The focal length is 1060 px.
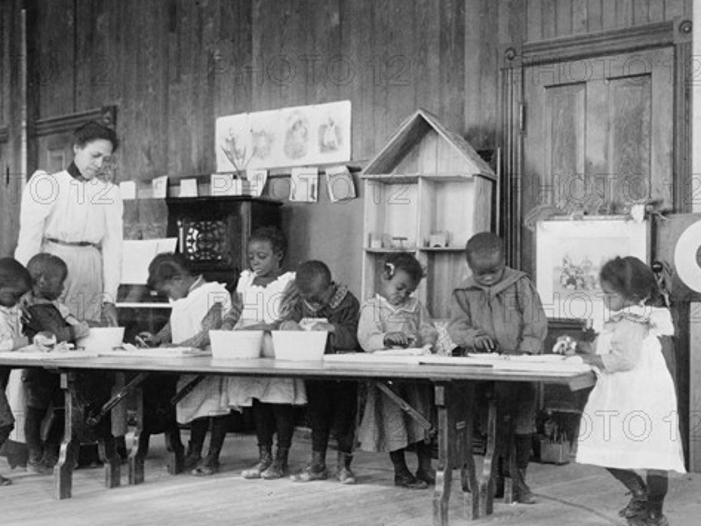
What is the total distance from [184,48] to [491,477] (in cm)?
491

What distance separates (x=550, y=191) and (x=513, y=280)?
151 centimetres

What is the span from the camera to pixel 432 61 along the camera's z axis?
6.74m

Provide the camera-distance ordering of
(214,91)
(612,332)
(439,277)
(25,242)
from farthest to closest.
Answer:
1. (214,91)
2. (439,277)
3. (25,242)
4. (612,332)

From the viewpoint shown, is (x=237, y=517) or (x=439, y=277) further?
(x=439, y=277)

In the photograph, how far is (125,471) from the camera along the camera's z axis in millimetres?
5531

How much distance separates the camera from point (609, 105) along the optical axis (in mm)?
6039

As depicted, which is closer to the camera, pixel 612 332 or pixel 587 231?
pixel 612 332

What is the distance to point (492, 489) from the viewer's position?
4426 millimetres

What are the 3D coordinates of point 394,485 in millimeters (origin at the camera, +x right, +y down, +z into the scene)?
(215, 1074, 5114)

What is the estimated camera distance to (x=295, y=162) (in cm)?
736

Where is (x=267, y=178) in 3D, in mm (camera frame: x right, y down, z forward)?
(-589, -599, 7512)

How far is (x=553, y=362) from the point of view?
3.95 meters

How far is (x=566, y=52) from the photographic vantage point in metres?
6.17

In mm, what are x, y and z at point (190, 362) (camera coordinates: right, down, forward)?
(-681, 423, 4510)

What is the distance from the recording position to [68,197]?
556cm

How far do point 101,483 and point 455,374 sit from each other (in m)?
2.18

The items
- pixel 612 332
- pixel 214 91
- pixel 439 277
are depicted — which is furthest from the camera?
pixel 214 91

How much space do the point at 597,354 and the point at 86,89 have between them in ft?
19.6

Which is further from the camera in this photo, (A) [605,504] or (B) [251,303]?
(B) [251,303]

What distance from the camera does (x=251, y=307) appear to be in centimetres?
566

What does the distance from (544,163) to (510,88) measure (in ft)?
1.71

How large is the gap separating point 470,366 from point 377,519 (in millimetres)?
776
